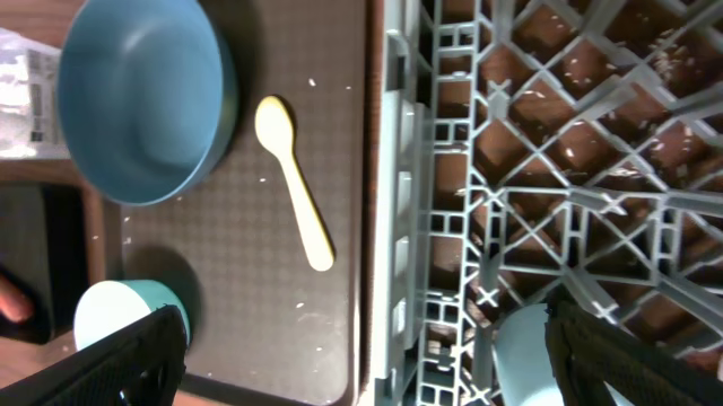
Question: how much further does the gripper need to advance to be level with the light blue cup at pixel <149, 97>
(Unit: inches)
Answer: Approximately 12.2 in

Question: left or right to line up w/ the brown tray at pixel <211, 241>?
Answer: Left

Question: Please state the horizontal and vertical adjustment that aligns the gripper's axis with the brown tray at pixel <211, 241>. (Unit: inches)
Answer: Left 5.7 in; down 4.5 in

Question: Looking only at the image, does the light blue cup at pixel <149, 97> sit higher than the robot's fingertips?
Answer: Yes

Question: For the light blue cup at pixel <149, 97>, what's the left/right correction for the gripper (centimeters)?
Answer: Left 21.6 cm

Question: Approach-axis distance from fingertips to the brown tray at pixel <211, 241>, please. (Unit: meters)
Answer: Approximately 0.238 m

